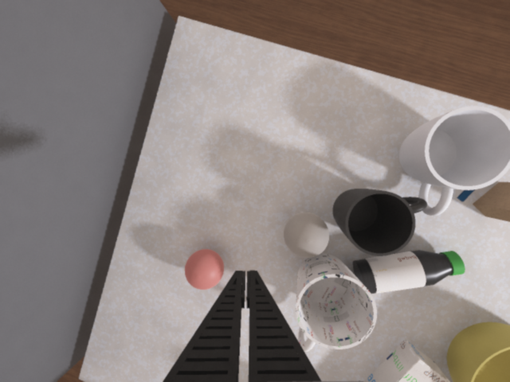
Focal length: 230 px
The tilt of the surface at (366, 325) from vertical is 5°.
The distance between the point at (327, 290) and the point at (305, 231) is 116 mm.
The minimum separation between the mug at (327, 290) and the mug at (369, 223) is 32 mm.
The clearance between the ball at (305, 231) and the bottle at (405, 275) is 48 mm.
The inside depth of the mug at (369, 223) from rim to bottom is 85 mm.
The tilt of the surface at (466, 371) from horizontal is 88°.
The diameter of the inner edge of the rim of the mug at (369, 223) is 65 mm.
